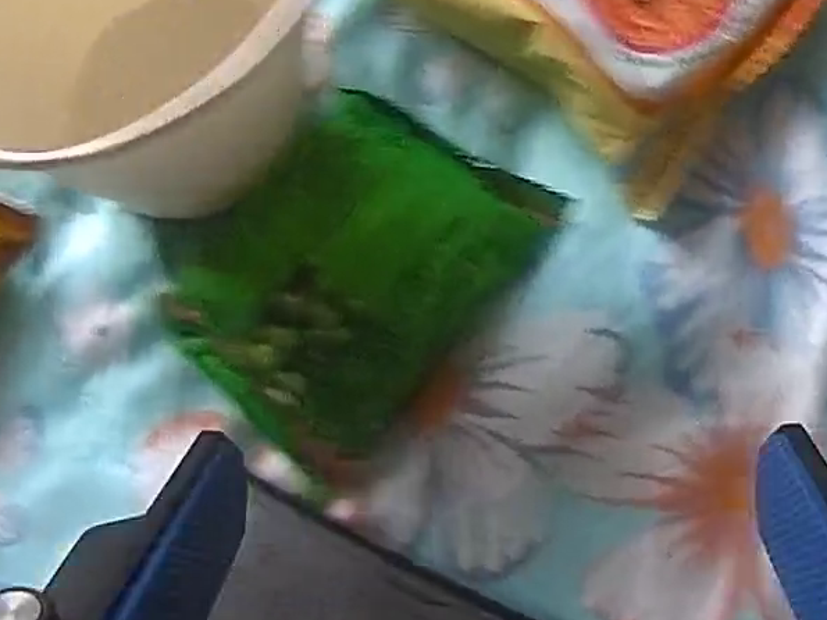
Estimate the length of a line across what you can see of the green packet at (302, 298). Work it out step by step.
Actual span ≈ 7.0 cm
Opposite edges: (221, 393), (438, 140)
Span in pixels = sqrt((438 - 221)^2 + (393 - 140)^2) = 333 px
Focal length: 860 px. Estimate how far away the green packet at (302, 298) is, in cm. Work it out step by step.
Distance from the camera = focal length * actual span / span in pixels = 860 * 7.0 / 333 = 18.1 cm
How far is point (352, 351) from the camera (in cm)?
17.0
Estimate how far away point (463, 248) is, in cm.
17.7
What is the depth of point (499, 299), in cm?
18.3
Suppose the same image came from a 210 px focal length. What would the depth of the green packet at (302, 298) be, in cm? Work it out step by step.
Distance from the camera = focal length * actual span / span in pixels = 210 * 7.0 / 333 = 4.4 cm
